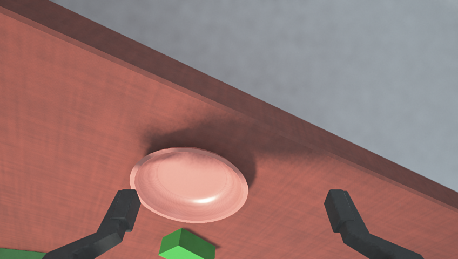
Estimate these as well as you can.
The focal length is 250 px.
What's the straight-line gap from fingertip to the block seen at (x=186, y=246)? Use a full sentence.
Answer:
The separation between the fingertips and the block seen at (x=186, y=246) measures 107mm.
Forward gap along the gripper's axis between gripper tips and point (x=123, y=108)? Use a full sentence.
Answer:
The forward distance from the fingertips along the gripper's axis to point (x=123, y=108) is 35mm.
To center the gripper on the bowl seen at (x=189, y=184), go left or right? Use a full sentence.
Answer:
To bring the tool in line with the bowl, nudge it left.
